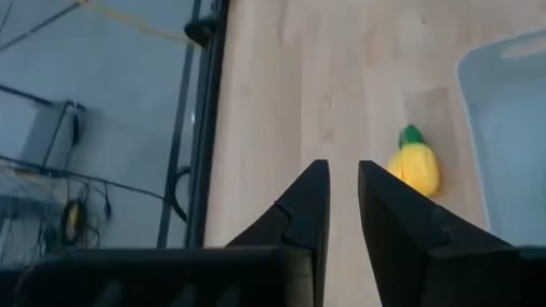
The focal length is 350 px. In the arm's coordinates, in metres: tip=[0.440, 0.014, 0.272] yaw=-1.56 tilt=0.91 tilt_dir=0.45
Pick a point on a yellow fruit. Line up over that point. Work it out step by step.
Yellow fruit: pixel (413, 167)
Spot straight below the gripper: (467, 249)
Error right in the picture ~ -0.029 m
Error up in the picture ~ 0.072 m
Picture right, in the arm's axes = (cos(yaw), sin(yaw)) = (cos(-1.56), sin(-1.56)) = (0.011, -1.000)
Picture up, in the arm's axes = (-sin(yaw), cos(yaw)) = (1.000, 0.011)
Move = error right * picture right + error up * picture up = -0.029 * (0.011, -1.000) + 0.072 * (1.000, 0.011) = (0.072, 0.030) m
Target = tip + move = (0.440, 0.014) + (0.072, 0.030) = (0.512, 0.044) m
Distance to move = sqrt(0.072**2 + 0.030**2) = 0.078 m
Lined up already (within 0.02 m)? 0.078 >= 0.02, so no
